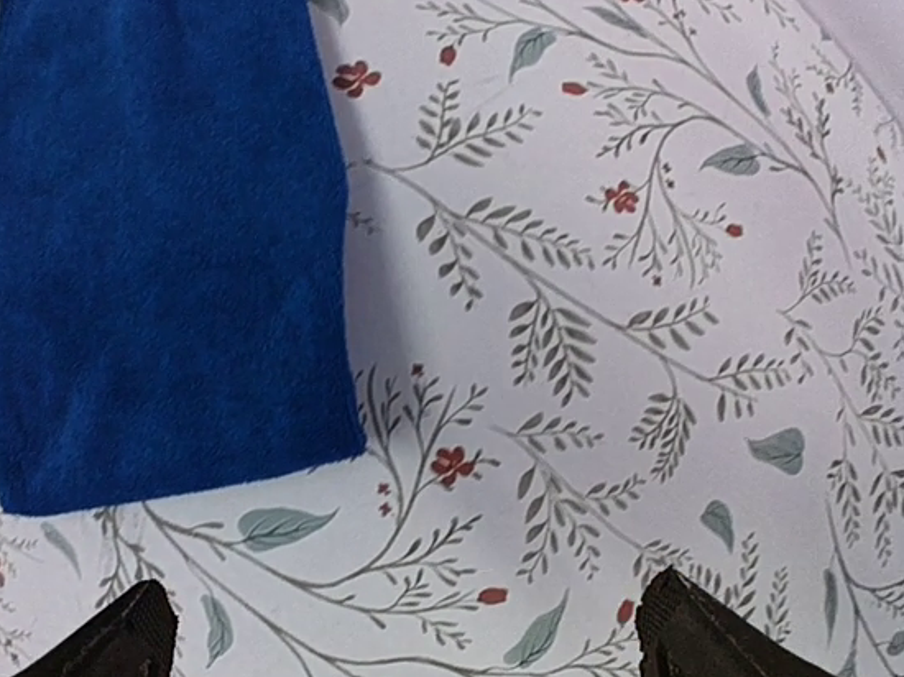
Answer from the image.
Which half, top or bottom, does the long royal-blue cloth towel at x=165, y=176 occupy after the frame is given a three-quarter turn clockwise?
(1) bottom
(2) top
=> 1
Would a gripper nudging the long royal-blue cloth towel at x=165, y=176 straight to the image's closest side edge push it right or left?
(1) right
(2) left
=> 2
